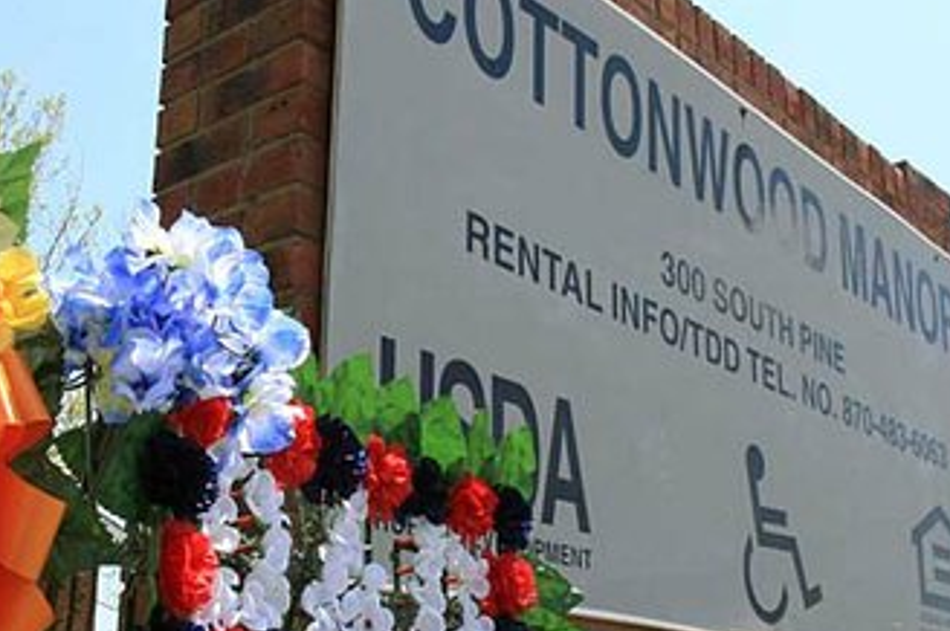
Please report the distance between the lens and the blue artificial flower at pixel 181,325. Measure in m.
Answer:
Looks like 1.206 m.
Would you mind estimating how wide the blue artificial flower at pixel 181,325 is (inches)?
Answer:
About 7.4 in, judging by the image.
